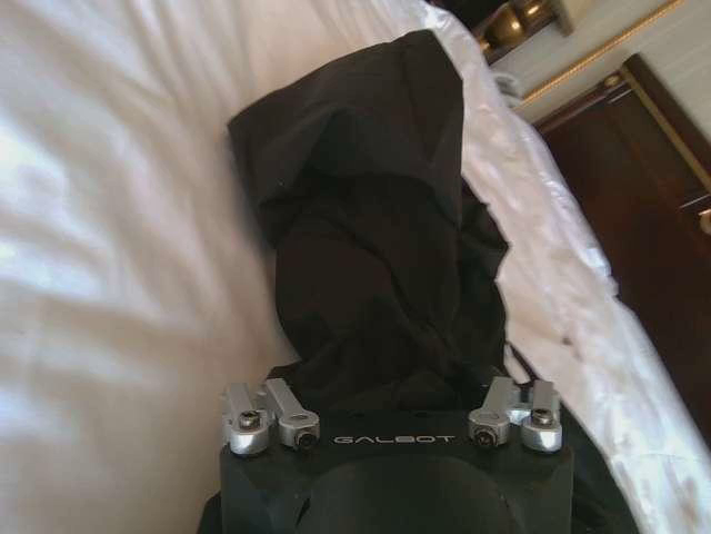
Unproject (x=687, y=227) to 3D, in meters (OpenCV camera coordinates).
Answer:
(1.258, -0.174, 1.665)

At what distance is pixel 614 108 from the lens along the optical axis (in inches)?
77.73

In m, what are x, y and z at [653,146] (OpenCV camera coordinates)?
(1.238, -0.531, 1.824)

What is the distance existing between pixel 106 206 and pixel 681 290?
1954mm

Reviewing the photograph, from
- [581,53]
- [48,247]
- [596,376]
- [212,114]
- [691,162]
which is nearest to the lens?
[48,247]

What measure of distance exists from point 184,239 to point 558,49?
2664 mm

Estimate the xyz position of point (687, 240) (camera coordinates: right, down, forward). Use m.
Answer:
(1.250, -0.122, 1.654)

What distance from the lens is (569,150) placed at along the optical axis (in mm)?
2063

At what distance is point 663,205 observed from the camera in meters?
1.740

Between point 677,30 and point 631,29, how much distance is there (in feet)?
0.633

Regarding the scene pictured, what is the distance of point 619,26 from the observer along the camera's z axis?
212.3cm

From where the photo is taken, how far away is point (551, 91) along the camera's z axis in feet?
7.427

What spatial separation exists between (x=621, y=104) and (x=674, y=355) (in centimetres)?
113.1

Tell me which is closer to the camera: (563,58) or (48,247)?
(48,247)

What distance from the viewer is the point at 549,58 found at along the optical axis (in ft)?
7.628

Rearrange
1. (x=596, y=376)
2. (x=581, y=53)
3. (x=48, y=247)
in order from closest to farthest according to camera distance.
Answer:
(x=48, y=247), (x=596, y=376), (x=581, y=53)

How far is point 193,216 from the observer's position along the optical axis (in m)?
0.206

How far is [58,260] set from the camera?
0.482 feet

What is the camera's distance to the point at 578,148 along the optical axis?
80.22 inches

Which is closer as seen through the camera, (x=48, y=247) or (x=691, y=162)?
(x=48, y=247)

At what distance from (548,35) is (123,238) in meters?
2.780

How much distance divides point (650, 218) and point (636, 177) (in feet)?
0.655
